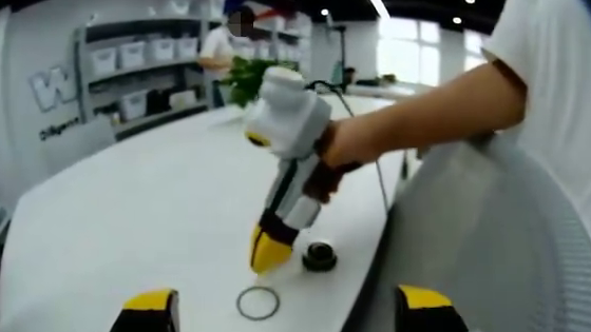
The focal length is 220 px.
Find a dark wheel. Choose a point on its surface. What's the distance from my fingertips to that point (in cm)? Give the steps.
Where the fingertips would meet: pixel (288, 291), depth ≈ 11.6 cm
Dark wheel: pixel (319, 256), depth ≈ 25.0 cm
Ahead = object depth − fingertip depth = 25.0 − 11.6 = 13.4 cm
Right of the fingertips ≈ 3.9 cm
Down from the fingertips ≈ 2.3 cm
Distance = √(ahead² + right² + down²) = √(13.4² + 3.9² + 2.3²) = 14.1 cm
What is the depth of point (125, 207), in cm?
39.2
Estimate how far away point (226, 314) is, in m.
0.204
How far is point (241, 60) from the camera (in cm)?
86.1
